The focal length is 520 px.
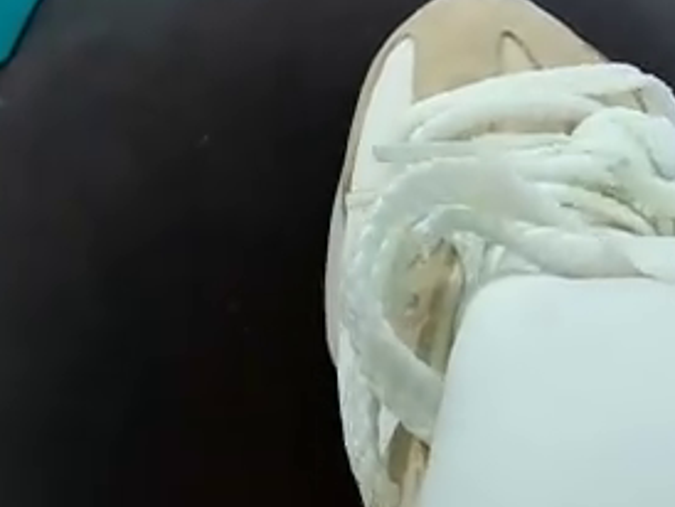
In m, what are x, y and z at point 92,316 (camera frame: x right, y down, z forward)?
(-0.092, 0.018, 0.180)

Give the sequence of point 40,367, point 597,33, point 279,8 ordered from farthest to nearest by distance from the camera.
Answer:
point 279,8
point 597,33
point 40,367

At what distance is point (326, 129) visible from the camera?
7.56 inches

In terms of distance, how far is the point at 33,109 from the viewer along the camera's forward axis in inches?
8.98

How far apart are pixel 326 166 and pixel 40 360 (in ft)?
0.428

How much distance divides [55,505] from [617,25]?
303mm

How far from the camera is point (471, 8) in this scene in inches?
4.93

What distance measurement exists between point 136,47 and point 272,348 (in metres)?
0.167

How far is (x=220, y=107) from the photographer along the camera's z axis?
20.4cm

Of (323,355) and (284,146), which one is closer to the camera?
(323,355)

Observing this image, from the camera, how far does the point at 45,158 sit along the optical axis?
213mm

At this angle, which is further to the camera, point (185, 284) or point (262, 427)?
point (185, 284)

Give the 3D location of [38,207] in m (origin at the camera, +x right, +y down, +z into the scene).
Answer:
(-0.132, -0.027, 0.203)

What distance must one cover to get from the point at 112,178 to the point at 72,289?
0.153ft

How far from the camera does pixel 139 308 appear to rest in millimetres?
177

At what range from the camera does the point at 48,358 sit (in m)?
0.177

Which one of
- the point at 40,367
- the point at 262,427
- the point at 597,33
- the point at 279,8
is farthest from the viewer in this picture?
the point at 279,8

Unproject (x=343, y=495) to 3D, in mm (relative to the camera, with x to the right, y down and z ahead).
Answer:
(0, 72, 145)

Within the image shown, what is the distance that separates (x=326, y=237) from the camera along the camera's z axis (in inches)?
6.91

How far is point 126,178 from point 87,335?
2.49 inches

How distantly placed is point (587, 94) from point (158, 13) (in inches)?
8.64

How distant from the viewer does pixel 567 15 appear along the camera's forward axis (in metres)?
0.203

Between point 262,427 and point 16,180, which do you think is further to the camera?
point 16,180
